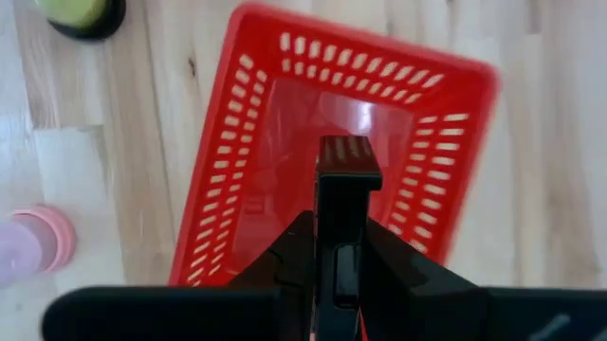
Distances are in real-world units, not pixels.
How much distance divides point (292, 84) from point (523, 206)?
0.16 meters

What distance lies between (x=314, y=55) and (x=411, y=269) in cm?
11.2

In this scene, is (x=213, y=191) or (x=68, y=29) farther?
(x=68, y=29)

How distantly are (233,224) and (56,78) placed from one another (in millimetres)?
139

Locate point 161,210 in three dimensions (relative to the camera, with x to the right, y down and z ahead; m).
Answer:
(-0.088, 0.023, 0.190)

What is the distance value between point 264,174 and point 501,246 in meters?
0.15

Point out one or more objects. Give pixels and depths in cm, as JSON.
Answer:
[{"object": "red basket", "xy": [285, 142], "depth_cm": 18.4}]

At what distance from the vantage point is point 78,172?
7.42 inches

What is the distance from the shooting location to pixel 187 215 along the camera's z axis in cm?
13.2

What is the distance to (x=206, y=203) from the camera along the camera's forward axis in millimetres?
141

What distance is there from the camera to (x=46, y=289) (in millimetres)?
194

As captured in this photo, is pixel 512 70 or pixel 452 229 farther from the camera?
pixel 512 70

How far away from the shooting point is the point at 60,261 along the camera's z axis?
7.32 inches

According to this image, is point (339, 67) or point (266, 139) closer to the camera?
point (339, 67)

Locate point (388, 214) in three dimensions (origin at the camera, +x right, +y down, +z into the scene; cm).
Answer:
(5.1, 2.5, 18.5)

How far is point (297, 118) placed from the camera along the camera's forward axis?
0.18 meters

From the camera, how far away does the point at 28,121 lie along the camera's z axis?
0.611 feet

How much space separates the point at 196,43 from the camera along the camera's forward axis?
18.3 cm
